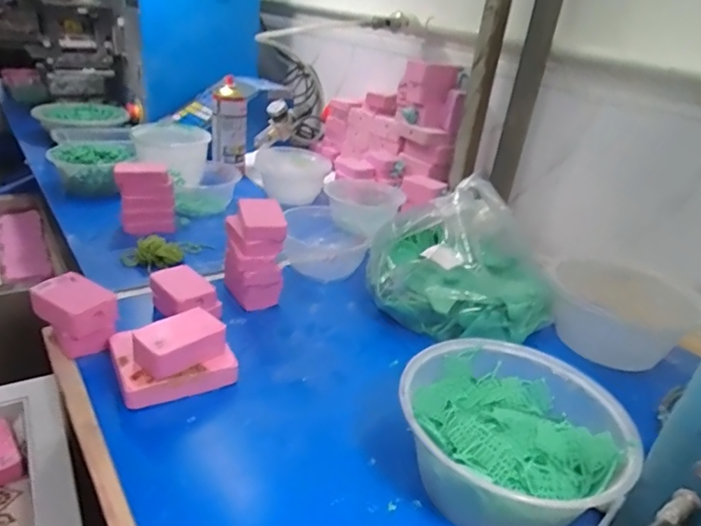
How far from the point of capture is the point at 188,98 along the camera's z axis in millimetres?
1179

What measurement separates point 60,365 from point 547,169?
731 millimetres

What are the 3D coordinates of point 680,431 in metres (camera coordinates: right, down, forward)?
(0.203, 0.104, 0.317)

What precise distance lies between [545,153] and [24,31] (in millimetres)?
2274

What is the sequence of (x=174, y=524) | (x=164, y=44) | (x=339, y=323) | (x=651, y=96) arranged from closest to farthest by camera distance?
(x=174, y=524) → (x=339, y=323) → (x=651, y=96) → (x=164, y=44)

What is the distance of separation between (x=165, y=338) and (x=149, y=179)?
354mm

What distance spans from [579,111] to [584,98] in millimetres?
19

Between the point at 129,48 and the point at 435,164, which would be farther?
the point at 129,48

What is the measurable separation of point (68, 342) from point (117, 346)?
0.166 feet

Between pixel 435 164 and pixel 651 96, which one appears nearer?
pixel 651 96

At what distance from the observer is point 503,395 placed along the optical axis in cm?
42.6

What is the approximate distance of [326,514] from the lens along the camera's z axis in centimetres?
36.7

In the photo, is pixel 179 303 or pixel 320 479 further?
pixel 179 303

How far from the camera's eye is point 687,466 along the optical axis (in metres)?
0.312

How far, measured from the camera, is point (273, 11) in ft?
4.144

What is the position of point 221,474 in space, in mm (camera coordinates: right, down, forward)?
(-97, 159, 384)

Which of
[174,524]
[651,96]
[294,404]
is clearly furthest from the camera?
[651,96]

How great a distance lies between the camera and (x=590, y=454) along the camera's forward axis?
37.6 centimetres

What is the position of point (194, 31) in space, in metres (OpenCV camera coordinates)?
(-0.333, -0.496, 1.097)

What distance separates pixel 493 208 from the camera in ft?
1.840

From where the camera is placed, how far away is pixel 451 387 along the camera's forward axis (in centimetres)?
43.1

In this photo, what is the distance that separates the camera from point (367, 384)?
0.504 metres

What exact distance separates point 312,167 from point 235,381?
57.4 cm
